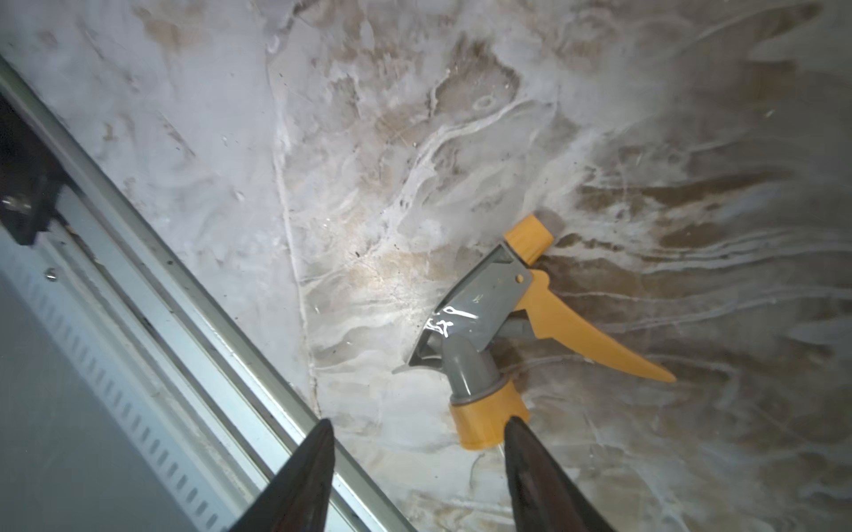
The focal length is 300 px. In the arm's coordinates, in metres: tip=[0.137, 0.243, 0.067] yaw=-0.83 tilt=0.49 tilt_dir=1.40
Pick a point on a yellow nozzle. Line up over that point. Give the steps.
Yellow nozzle: pixel (489, 322)
Where the gripper would land: (445, 387)
Gap right in the picture ≈ 0.016 m
Gap up in the picture ≈ 0.027 m
Picture right, in the arm's axes = (cos(yaw), sin(yaw)) = (cos(-0.83), sin(-0.83)) = (0.675, -0.738)
Picture up, in the arm's axes = (-sin(yaw), cos(yaw)) = (0.738, 0.675)
Move = gap right × picture right + gap up × picture up = 0.016 × (0.675, -0.738) + 0.027 × (0.738, 0.675) = (0.031, 0.006) m
New position = tip + move = (0.137, 0.243) + (0.031, 0.006) = (0.168, 0.249) m
Distance to move = √(0.031² + 0.006²) = 0.032 m
Already lined up (within 0.02 m)? 0.032 ≥ 0.02, so no
